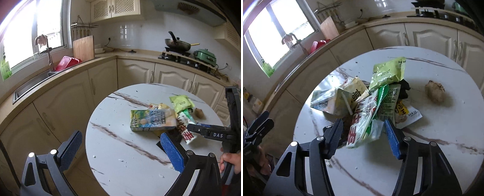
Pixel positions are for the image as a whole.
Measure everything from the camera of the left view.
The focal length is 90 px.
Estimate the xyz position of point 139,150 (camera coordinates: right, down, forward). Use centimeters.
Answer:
(4.6, 11.1, 20.2)

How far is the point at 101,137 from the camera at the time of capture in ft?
0.775

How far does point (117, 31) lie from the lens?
1.160 m

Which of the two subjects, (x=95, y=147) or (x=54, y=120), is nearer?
(x=95, y=147)

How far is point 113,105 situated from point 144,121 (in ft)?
0.503

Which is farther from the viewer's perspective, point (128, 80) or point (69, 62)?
point (128, 80)

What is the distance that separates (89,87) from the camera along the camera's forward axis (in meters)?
0.718

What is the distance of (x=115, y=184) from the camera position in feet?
0.455

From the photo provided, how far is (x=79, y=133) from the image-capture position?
0.094 metres

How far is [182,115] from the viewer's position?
0.835 feet

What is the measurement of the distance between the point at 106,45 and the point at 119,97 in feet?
4.595

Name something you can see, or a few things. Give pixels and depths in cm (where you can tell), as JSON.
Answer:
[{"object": "counter", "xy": [63, 75], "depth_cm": 47.1}, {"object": "wok", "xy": [177, 44], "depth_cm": 67.3}, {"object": "light green pouch", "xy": [181, 103]}, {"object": "drink carton", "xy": [152, 120]}, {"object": "round white marble table", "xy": [123, 152], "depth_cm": 20.1}]

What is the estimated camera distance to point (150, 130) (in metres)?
0.238

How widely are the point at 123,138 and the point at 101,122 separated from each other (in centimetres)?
8.6

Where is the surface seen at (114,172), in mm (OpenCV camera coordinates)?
(-13, 145, 162)

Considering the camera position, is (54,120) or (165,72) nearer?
(54,120)

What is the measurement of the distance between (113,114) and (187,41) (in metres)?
1.422

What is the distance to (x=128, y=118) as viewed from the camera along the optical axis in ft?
0.950
